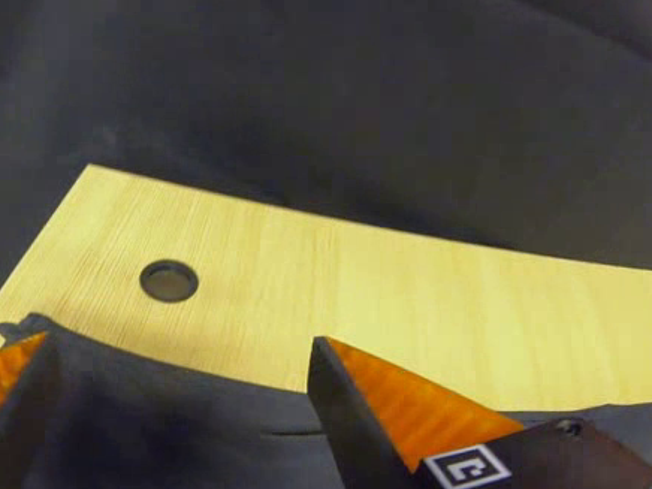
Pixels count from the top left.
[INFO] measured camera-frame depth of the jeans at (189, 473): 30.1 cm
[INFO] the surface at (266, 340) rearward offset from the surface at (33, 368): 27.6 cm
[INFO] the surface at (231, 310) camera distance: 40.3 cm
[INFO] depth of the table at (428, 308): 46.5 cm
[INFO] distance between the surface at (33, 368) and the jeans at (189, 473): 23.3 cm
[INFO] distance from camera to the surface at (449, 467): 8.8 cm
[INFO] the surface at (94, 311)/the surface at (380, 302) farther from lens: The surface at (380, 302)
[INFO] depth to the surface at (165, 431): 31.3 cm
